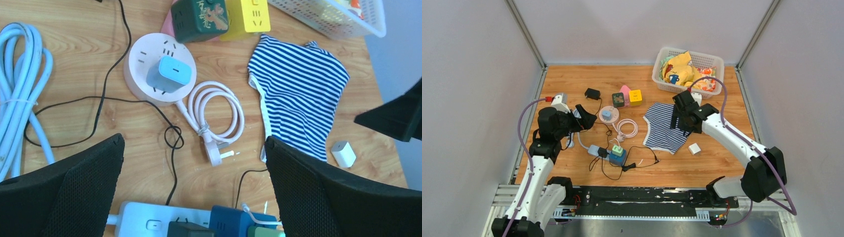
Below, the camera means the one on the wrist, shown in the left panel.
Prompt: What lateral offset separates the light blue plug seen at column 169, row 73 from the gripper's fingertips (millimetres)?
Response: With respect to the gripper tips, the lateral displacement of the light blue plug seen at column 169, row 73 is 30 millimetres to the left.

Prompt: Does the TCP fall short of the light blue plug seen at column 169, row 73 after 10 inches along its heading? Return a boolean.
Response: false

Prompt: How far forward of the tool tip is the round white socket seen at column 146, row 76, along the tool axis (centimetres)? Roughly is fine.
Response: Ignoring sideways offset, the round white socket seen at column 146, row 76 is ahead of the fingertips along the tool axis by 15 centimetres.

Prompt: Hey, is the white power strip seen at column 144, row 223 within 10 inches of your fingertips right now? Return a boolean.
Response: true

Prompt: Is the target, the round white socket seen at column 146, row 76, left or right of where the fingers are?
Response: Relative to my fingers, the round white socket seen at column 146, row 76 is on my left.

